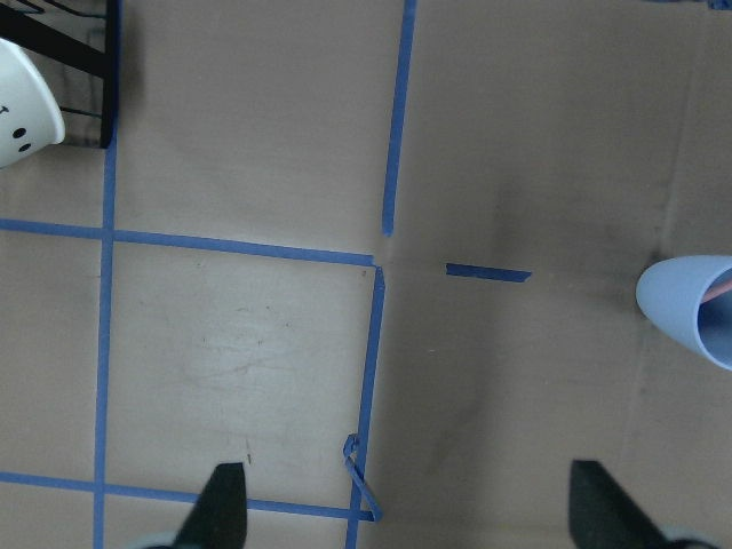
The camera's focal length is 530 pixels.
Please tell me the depth of the point at (275, 320) as seen from the camera. Report lengths in millimeters. Roughly is fine.
467
The point at (476, 292) is how far from the camera, in millimeters? Roughly is fine.
460
The point at (32, 396) — depth, in millimeters? Roughly is fine.
480
Not the pixel distance, the real one: how far is the point at (275, 320) from the point at (15, 347), in millimeters? Roughly is fine.
236
Is the point at (15, 347) at less than 300 mm from the camera?
no
Please compute the straight-line distance between the point at (301, 236) and the point at (119, 110). Report lengths in millimeters. Roughly is fine.
184
Please give distance of the point at (216, 500) from the point at (476, 292). Report lengths in millimeters. Roughly is fine.
363
depth of the point at (119, 110)
Report lengths in millimeters. Roughly is fine.
442
